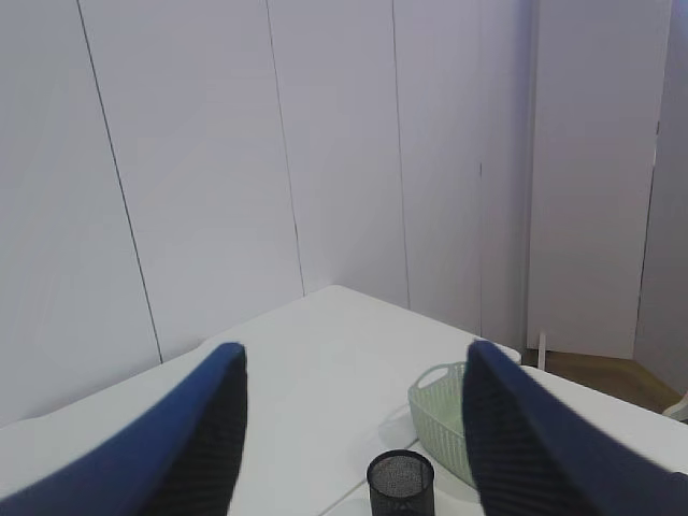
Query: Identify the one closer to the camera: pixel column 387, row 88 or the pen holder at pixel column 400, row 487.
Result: The pen holder at pixel column 400, row 487 is in front.
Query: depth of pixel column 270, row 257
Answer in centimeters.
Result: About 133cm from the camera.
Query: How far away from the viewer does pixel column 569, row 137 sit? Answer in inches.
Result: It's about 74in away.
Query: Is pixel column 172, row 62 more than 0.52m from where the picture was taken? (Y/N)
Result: Y
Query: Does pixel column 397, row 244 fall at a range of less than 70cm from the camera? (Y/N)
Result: N
